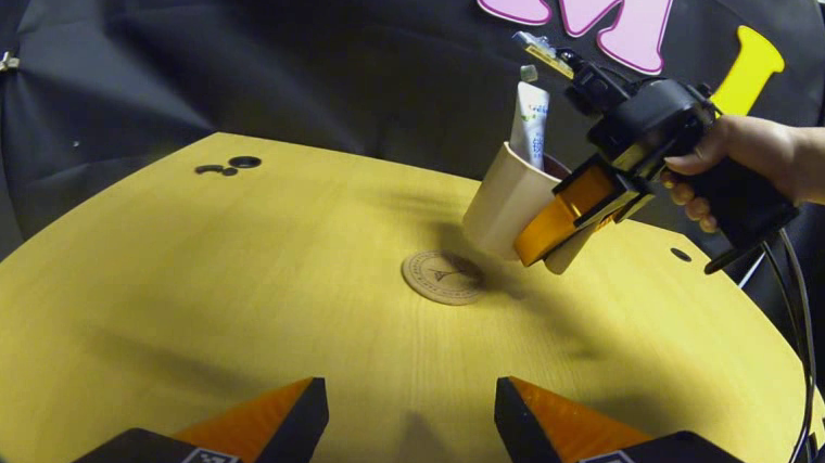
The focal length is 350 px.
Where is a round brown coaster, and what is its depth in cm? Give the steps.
Location: (443, 275)
Edges: (403, 265), (482, 288)
Span in pixels = √((482 - 403)² + (288 - 265)²) = 82 px
True span ≈ 8.5 cm
Depth = focal length · true span / span in pixels = 350 · 8.5 / 82 = 36.3 cm
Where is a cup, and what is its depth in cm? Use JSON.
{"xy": [510, 200], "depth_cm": 29.8}
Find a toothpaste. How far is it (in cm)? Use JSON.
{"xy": [530, 107], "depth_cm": 29.9}
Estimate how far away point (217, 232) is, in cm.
32.2
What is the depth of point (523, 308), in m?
0.33
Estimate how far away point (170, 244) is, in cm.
28.1
